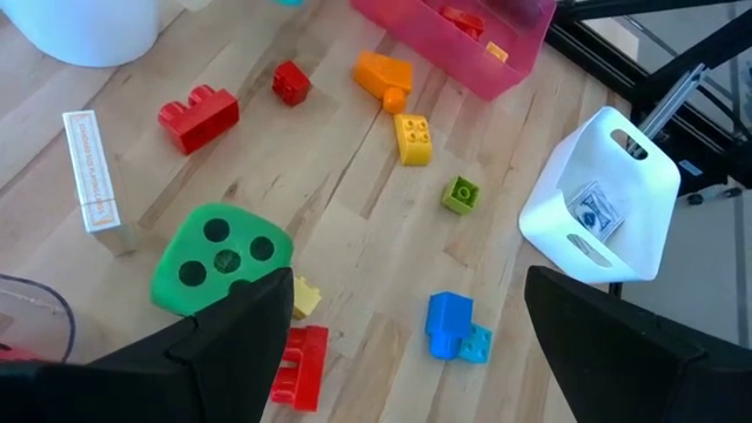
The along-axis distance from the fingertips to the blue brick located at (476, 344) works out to two hundred six millimetres.
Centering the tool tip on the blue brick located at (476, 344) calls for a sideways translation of eighty-three millimetres to the right.
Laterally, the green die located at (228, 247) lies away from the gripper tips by one hundred fourteen millimetres to the left.
